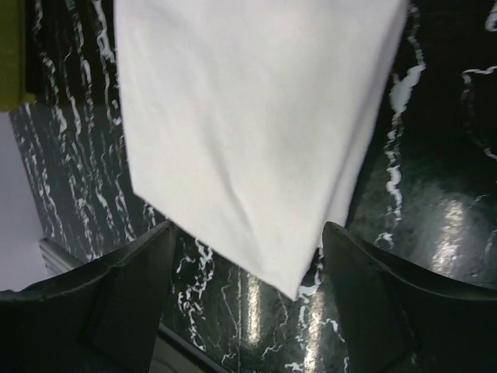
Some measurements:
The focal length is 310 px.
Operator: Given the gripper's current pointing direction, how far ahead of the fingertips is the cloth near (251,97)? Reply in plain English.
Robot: The axial distance from the jaws to the cloth near (251,97) is 10.7 cm.
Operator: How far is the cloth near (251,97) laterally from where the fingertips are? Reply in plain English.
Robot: The lateral offset of the cloth near (251,97) from the gripper fingertips is 0.2 cm to the right.
